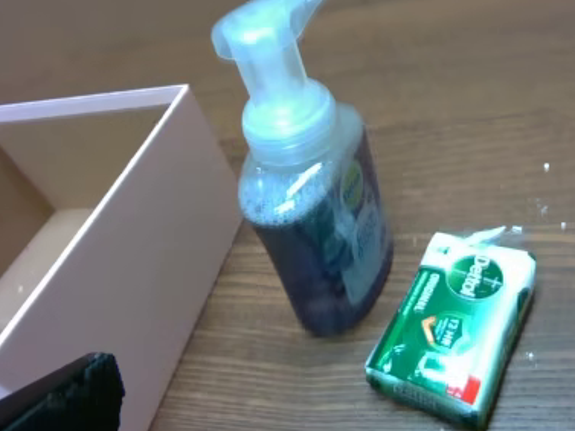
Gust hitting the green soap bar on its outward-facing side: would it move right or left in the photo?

Left.

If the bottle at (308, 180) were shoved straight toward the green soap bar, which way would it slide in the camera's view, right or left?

Right.

